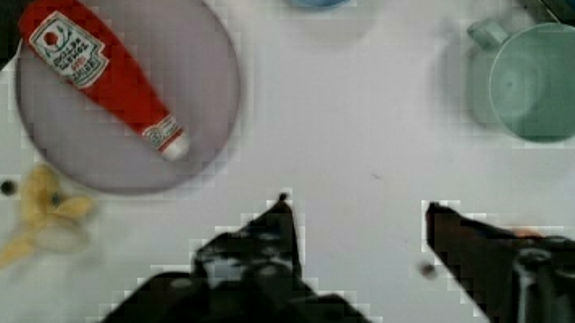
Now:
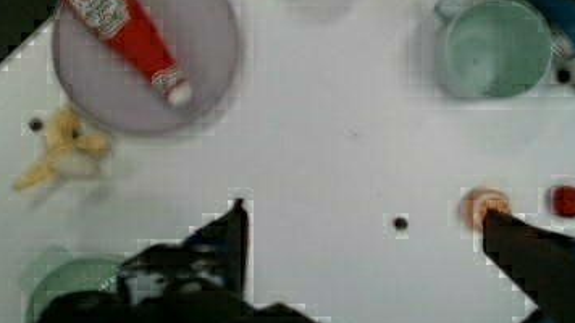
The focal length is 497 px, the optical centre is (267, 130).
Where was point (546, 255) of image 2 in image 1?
on the gripper
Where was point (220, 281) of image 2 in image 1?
on the gripper
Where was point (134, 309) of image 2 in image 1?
on the gripper
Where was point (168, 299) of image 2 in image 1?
on the gripper
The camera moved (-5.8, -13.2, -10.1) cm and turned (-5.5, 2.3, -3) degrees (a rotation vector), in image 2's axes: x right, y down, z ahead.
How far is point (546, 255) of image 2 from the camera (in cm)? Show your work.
Same point in image 1: it moves with the camera, so can't triangulate
Depth by eye ≈ 13.4 cm
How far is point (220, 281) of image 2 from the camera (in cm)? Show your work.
Same point in image 1: it moves with the camera, so can't triangulate
Depth by eye ≈ 10.7 cm
